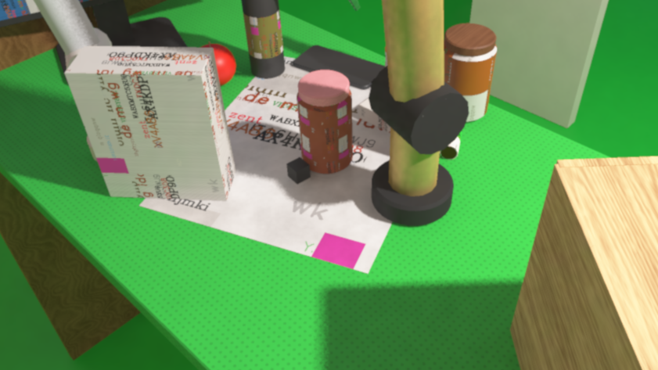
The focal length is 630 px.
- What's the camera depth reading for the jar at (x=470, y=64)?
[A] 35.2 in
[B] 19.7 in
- [A] 35.2 in
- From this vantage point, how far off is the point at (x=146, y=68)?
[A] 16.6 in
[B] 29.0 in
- [B] 29.0 in
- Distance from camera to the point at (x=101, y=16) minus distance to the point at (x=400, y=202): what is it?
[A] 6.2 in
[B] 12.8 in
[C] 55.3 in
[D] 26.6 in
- [B] 12.8 in
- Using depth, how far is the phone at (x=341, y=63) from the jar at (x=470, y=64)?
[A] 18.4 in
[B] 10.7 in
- [B] 10.7 in
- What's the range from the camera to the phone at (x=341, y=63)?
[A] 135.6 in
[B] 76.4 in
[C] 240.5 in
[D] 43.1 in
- [D] 43.1 in
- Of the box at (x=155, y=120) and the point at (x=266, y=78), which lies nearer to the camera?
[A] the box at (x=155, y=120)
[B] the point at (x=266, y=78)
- [A] the box at (x=155, y=120)
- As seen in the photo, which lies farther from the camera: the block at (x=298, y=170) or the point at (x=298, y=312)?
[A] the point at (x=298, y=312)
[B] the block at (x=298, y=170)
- [B] the block at (x=298, y=170)
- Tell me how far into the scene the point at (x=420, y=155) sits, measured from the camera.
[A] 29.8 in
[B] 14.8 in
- [A] 29.8 in
